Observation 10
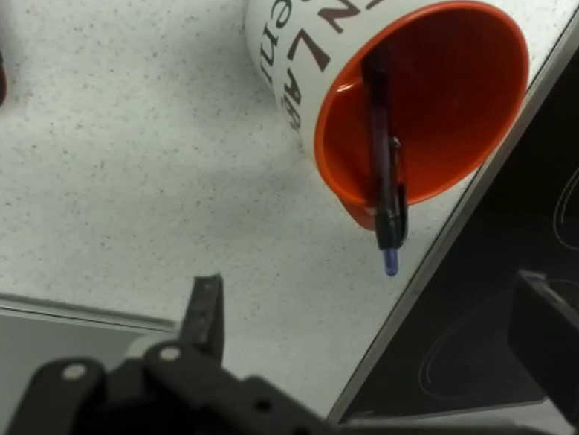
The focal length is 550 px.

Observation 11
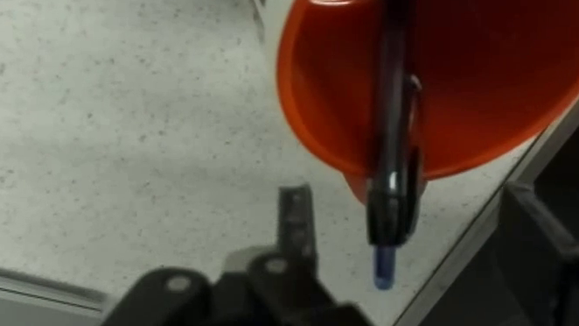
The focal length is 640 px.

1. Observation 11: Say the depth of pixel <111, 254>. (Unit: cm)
I'd say 31.3cm.
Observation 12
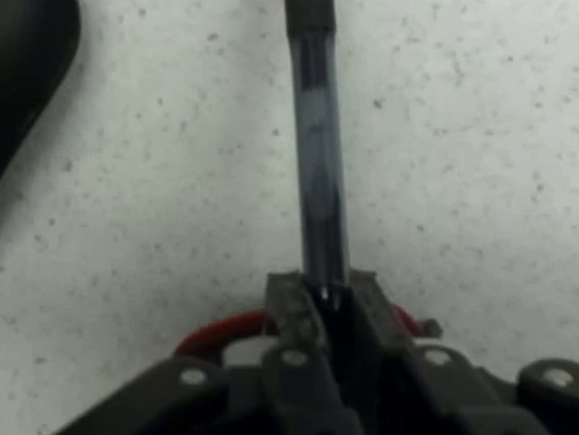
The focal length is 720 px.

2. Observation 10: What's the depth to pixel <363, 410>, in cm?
About 55.3cm.
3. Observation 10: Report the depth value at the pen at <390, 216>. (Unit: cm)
21.1cm from the camera.
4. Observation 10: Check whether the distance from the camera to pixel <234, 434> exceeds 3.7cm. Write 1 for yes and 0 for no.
1
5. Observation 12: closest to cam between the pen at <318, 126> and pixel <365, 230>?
The pen at <318, 126>, it seems.
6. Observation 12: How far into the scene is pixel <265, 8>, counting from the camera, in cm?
Somewhere near 19.7cm.
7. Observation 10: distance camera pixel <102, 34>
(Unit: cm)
24.1cm.
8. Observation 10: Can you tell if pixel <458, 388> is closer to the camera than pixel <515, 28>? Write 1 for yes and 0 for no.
0
